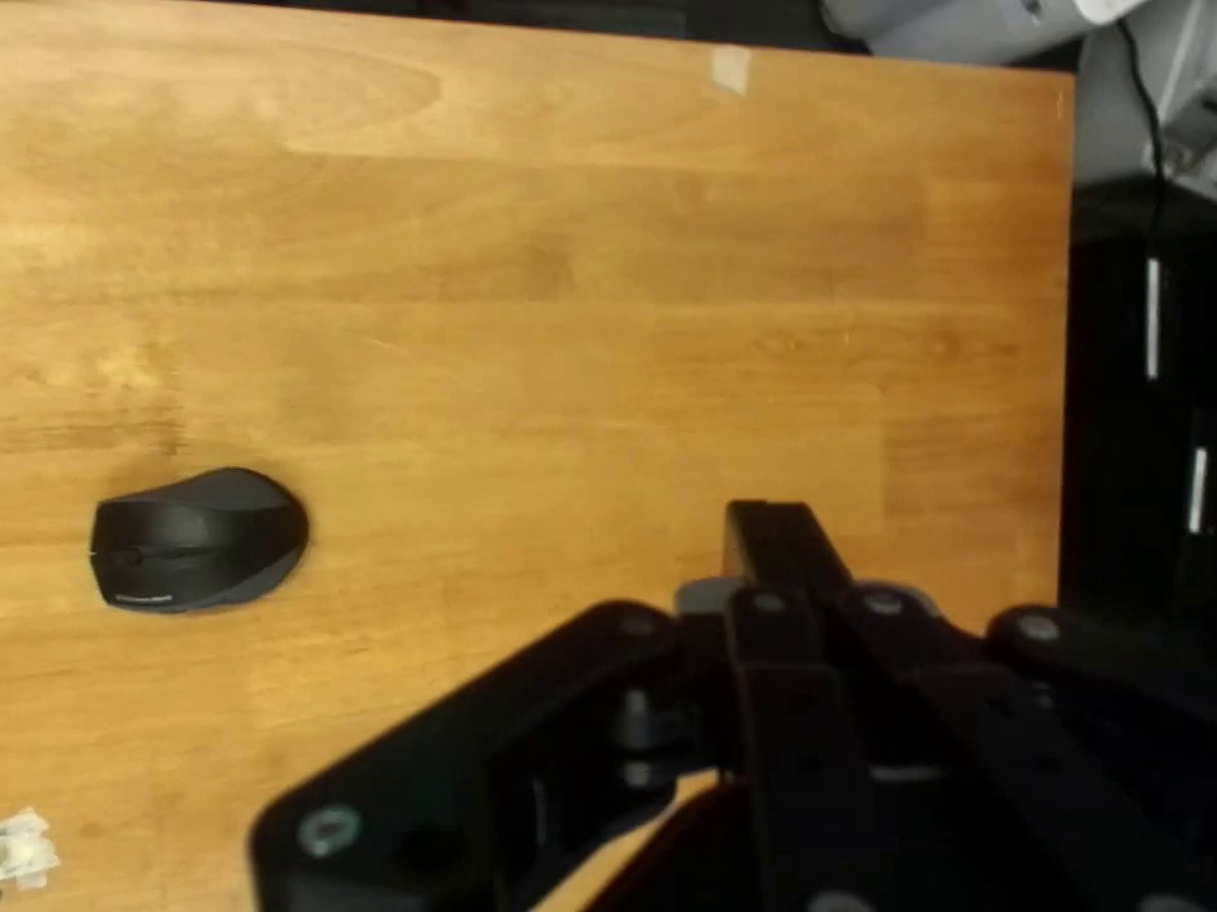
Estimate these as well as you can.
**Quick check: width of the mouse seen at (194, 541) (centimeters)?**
About 6.5 cm

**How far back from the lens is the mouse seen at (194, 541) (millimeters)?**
About 454 mm

